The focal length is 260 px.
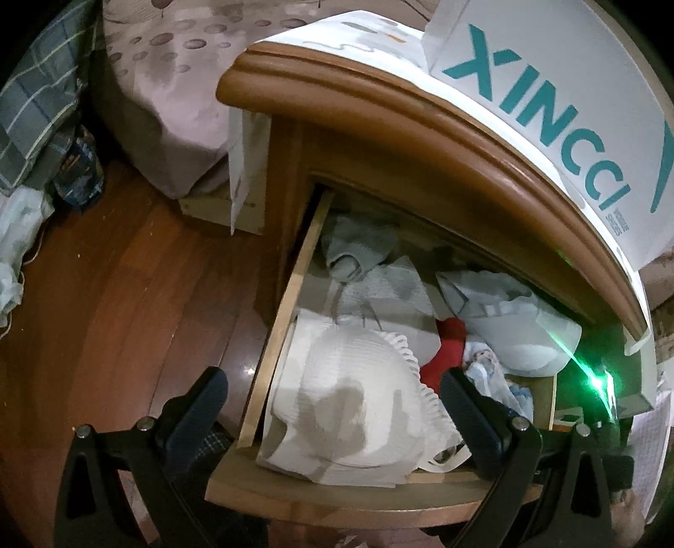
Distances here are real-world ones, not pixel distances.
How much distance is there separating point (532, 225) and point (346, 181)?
4.41 inches

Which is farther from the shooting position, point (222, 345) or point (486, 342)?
point (222, 345)

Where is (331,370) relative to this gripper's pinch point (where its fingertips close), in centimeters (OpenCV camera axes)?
(-0.2, 2.8, 6.2)

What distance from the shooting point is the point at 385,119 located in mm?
88

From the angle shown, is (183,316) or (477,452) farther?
(183,316)

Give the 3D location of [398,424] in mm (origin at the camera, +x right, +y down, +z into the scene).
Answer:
(51, 108, 184)

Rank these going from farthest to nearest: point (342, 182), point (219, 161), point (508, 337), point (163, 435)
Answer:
point (219, 161) > point (508, 337) > point (342, 182) > point (163, 435)

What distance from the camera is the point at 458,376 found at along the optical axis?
91mm

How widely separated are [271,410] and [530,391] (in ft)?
1.167

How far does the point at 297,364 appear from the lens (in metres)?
0.197

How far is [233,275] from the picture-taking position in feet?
1.782

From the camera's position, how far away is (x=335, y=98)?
0.279ft

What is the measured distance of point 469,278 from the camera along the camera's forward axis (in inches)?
11.55

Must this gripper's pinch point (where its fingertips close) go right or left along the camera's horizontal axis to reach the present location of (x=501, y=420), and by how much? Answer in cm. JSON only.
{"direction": "right", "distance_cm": 5.3}

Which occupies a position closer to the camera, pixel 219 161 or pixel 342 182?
pixel 342 182

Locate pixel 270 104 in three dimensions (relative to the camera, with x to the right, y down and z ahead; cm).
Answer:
(-2.7, -7.7, 8.8)

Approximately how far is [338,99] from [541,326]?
308 millimetres

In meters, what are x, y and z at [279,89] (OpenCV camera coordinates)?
(-0.022, -0.082, 0.083)

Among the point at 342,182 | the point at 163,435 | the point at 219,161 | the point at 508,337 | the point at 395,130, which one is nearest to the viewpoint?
the point at 163,435

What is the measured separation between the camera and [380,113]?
0.087 metres

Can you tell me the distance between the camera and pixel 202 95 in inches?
12.81

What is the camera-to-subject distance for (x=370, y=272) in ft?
0.923

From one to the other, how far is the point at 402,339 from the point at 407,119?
8.26 inches

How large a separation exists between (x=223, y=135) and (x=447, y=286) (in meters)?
0.418

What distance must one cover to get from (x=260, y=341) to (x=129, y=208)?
52.7 centimetres

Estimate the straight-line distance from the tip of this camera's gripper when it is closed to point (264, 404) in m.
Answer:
0.091

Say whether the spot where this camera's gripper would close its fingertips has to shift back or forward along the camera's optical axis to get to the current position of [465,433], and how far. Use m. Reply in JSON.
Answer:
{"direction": "back", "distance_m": 0.055}
